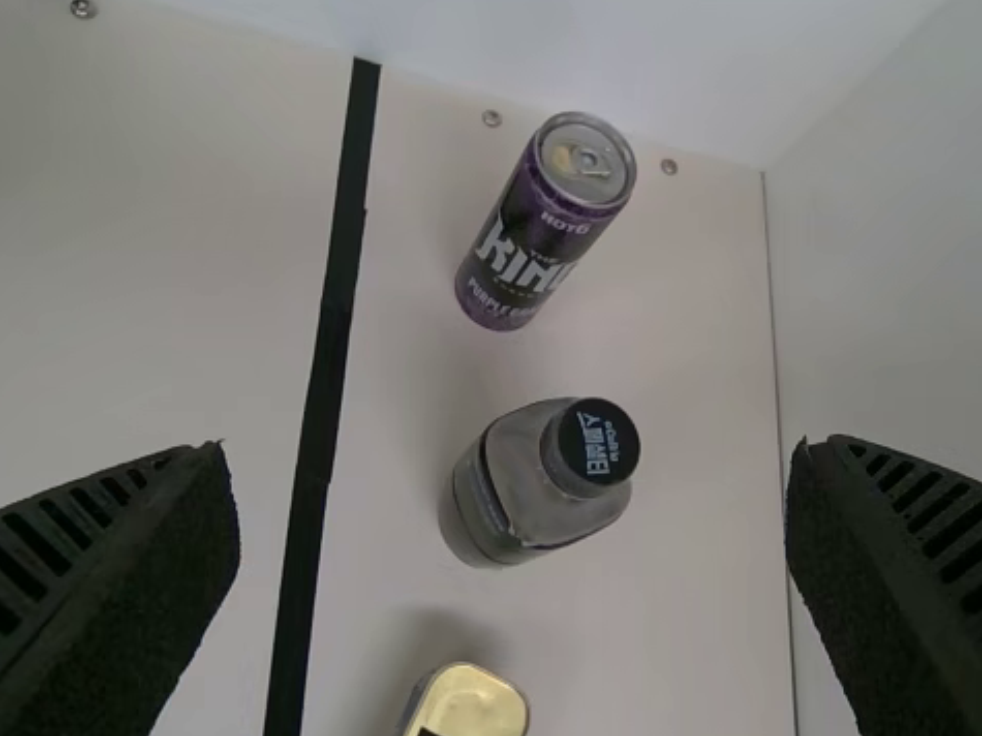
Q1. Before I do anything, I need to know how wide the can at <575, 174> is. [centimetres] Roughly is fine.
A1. 5cm

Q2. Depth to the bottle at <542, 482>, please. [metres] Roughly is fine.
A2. 0.35m

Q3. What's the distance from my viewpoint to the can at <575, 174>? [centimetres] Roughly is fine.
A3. 39cm

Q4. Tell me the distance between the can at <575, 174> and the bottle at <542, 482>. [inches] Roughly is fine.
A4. 6in

